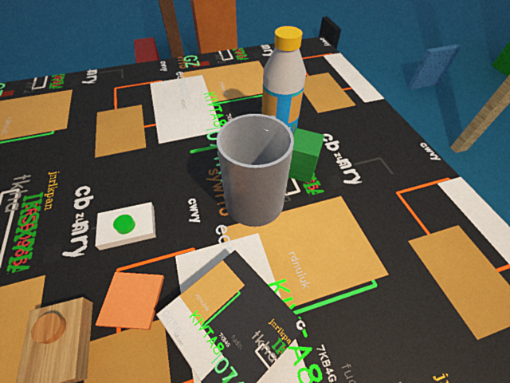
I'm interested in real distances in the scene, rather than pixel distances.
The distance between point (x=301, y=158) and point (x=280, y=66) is 10.9 centimetres.
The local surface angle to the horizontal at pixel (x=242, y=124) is 90°.
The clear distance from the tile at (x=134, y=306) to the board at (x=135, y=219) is 3.3 centimetres.
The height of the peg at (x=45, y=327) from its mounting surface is 1.0 centimetres.
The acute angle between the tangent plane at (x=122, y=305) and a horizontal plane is 0°.
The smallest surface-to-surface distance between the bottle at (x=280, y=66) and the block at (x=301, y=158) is 2.3 centimetres.
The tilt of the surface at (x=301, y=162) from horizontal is 90°.
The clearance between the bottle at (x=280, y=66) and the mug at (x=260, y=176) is 3.0 centimetres.
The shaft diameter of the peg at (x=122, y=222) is 2.1 centimetres.
